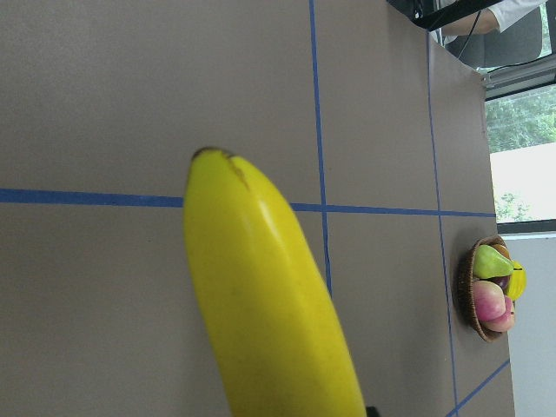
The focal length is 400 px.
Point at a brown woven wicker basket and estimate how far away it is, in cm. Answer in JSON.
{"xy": [466, 278], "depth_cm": 89.3}
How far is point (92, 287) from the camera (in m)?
0.325
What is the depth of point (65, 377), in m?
0.305
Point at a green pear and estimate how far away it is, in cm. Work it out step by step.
Location: (491, 264)
Edges: (473, 261), (511, 261)
Size in the image = 511 − 473 = 38 px
Real size ≈ 9.1 cm
Distance = focal length × real size / size in the image = 400 × 9.1 / 38 = 95.8 cm
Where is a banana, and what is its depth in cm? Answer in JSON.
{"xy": [269, 314], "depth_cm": 12.5}
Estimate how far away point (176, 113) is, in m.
0.399
